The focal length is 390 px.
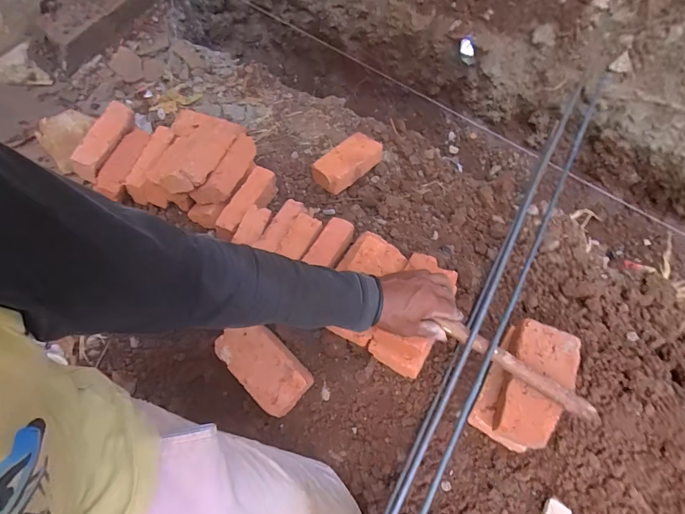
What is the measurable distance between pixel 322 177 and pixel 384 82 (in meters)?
0.57

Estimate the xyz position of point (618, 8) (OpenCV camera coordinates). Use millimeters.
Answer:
(646, -580, 910)

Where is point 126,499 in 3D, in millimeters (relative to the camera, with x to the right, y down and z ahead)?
(-209, 234, 376)

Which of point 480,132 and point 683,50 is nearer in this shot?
point 683,50

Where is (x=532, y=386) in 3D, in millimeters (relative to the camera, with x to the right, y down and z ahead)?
(236, 161, 483)

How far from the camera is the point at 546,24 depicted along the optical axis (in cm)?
97.0

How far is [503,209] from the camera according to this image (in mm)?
832

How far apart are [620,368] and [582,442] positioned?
144 millimetres

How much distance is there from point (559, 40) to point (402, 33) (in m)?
0.40

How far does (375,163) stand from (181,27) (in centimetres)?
68.1

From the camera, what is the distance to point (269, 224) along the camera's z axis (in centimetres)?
68.4

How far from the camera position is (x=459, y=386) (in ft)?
1.86

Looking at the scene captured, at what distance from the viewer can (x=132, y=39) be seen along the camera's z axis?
88.7 centimetres

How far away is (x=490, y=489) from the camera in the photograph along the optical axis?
0.51 m

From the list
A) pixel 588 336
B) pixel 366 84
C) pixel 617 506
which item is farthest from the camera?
pixel 366 84

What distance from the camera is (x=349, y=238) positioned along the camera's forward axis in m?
0.65

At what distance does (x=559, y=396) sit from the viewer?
0.47m

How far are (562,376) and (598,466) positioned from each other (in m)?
0.13

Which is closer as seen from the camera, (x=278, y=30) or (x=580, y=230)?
(x=580, y=230)

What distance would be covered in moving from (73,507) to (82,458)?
4.0 cm

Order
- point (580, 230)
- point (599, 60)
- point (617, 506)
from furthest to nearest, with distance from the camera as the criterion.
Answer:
1. point (599, 60)
2. point (580, 230)
3. point (617, 506)

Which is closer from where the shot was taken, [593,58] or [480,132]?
[593,58]

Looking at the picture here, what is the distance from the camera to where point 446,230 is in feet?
2.48
